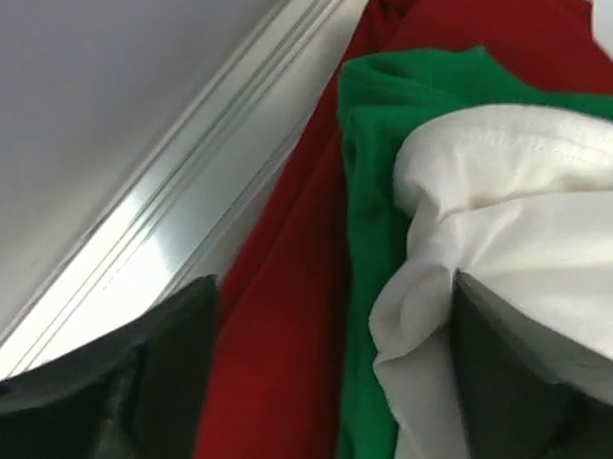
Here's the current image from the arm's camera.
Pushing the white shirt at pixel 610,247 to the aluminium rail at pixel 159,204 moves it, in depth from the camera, farther
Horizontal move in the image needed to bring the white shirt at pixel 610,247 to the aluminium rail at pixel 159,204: left.
